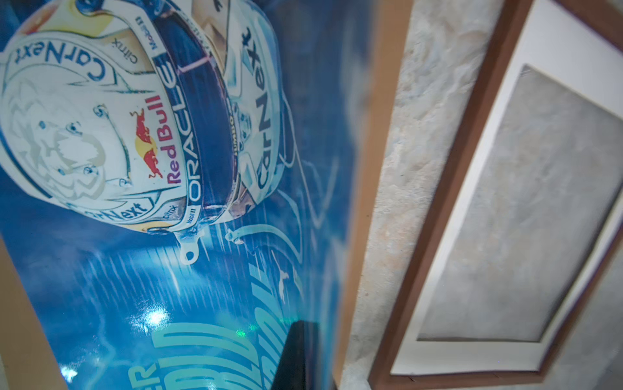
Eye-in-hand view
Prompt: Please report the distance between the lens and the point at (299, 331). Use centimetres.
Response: About 8.3 centimetres

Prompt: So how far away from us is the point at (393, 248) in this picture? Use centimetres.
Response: About 23.7 centimetres

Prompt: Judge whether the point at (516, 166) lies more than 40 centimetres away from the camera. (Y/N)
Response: N

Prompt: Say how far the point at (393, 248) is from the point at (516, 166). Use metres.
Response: About 0.171 metres

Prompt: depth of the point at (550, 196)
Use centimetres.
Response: About 27.8 centimetres

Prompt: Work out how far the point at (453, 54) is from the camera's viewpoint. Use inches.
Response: About 7.7 inches

